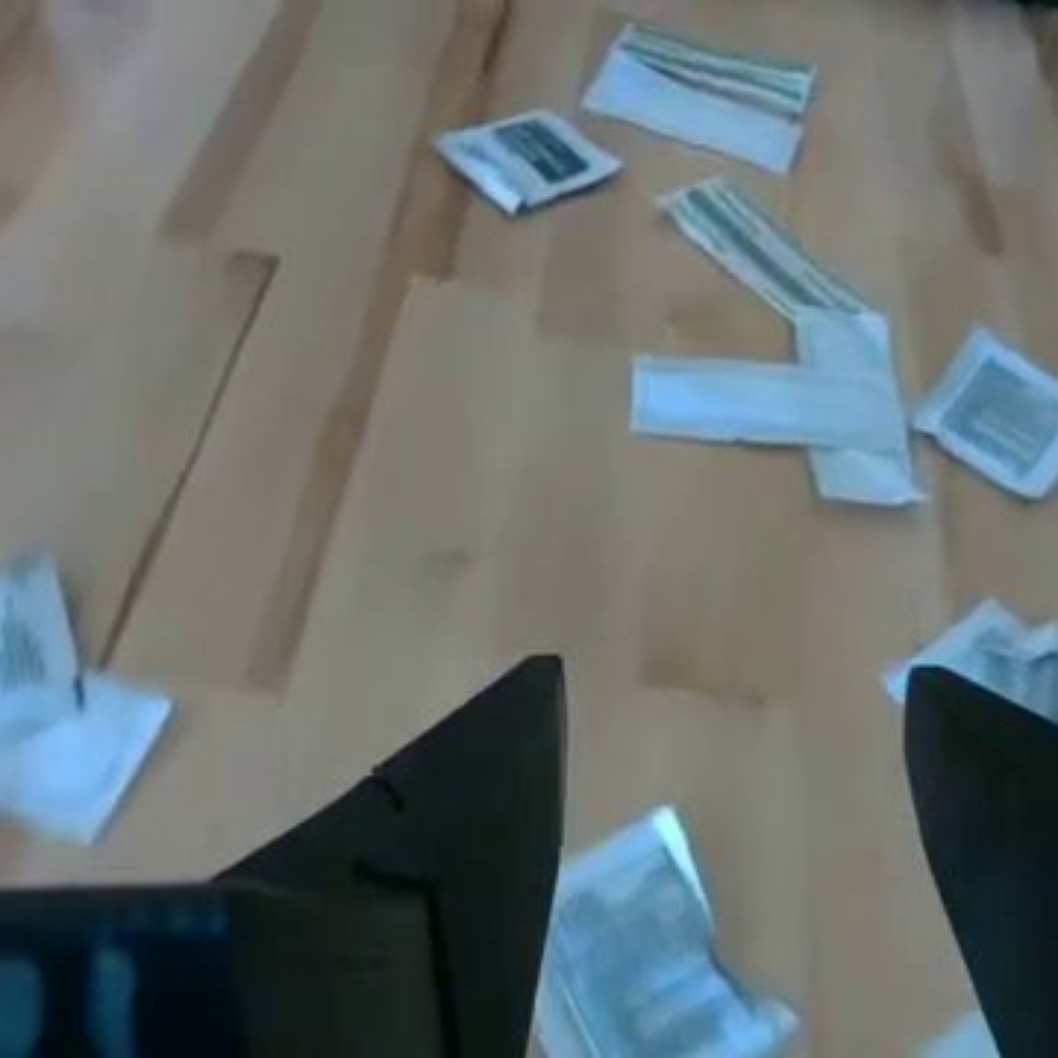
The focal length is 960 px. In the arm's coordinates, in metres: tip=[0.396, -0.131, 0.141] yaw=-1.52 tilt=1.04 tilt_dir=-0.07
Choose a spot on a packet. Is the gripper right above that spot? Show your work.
Packet: at (650, 938)
Going straight down, the gripper lands at: (598, 984)
Error right in the picture ≈ 0.011 m
Error up in the picture ≈ 0.009 m
Picture right, in the arm's axes = (cos(yaw), sin(yaw)) = (cos(-1.52), sin(-1.52)) = (0.051, -0.999)
Picture up, in the arm's axes = (-sin(yaw), cos(yaw)) = (0.999, 0.051)
Move = error right * picture right + error up * picture up = 0.011 * (0.051, -0.999) + 0.009 * (0.999, 0.051) = (0.010, -0.011) m
Goal = tip + move = (0.396, -0.131) + (0.010, -0.011) = (0.406, -0.142) m
Length of the move = sqrt(0.010^2 + (-0.011)^2) = 0.015 m
Lined up (within 0.02 m)? 0.015 < 0.02, so yes
